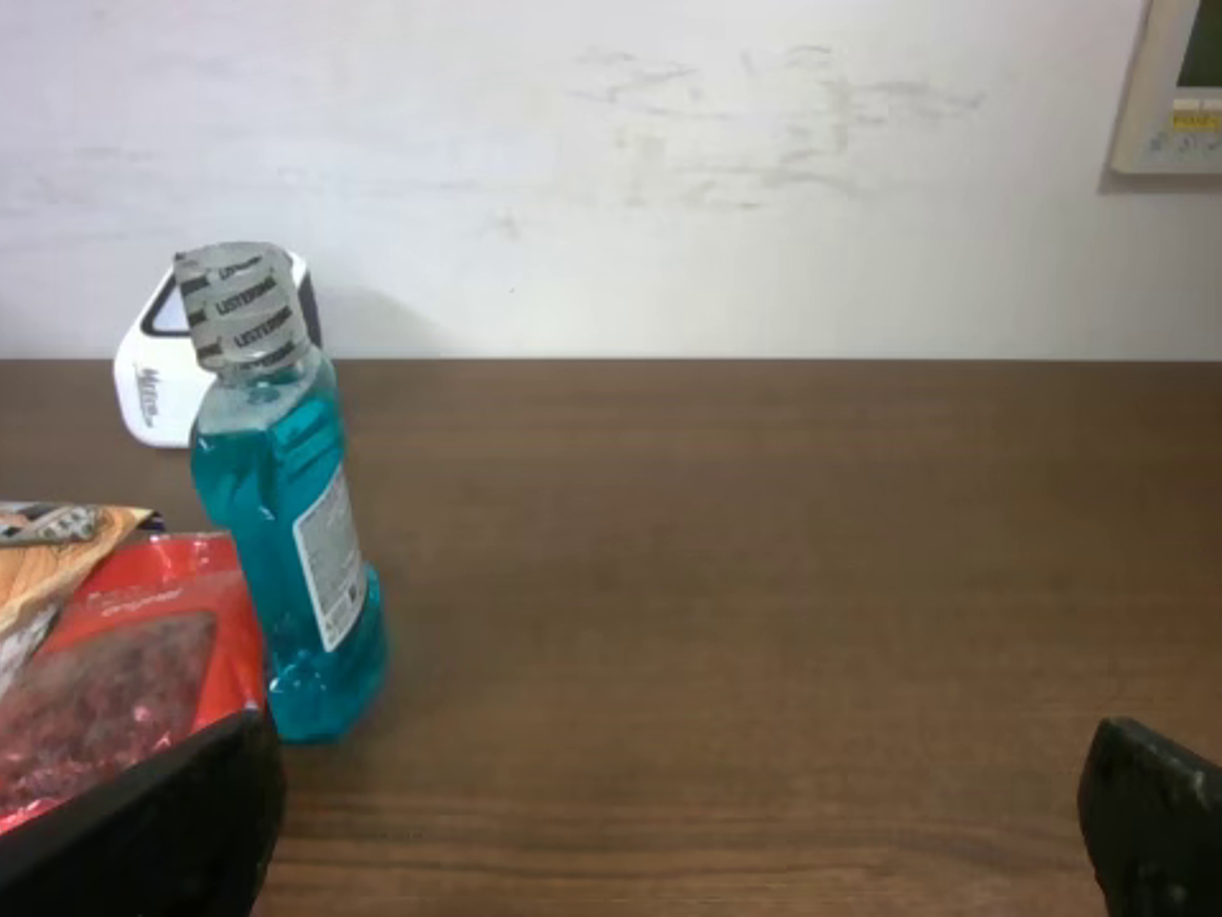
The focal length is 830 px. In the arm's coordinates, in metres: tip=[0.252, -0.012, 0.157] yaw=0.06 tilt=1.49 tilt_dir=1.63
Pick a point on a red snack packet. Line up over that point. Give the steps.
Red snack packet: pixel (143, 666)
Going straight down, the gripper lands: below the image
Error right in the image ≈ -0.187 m
Error up in the image ≈ 0.148 m
Image right, in the arm's axes = (cos(yaw), sin(yaw)) = (cos(0.06), sin(0.06)) = (0.998, 0.060)
Image up, in the arm's axes = (-sin(yaw), cos(yaw)) = (-0.060, 0.998)
Move = error right × image right + error up × image up = -0.187 × (0.998, 0.060) + 0.148 × (-0.060, 0.998) = (-0.196, 0.136) m
Goal = tip + move = (0.252, -0.012) + (-0.196, 0.136) = (0.056, 0.124) m
Length of the move = √((-0.196)² + 0.136²) = 0.239 m
Lined up to begin with (within 0.02 m)? 0.239 ≥ 0.02, so no
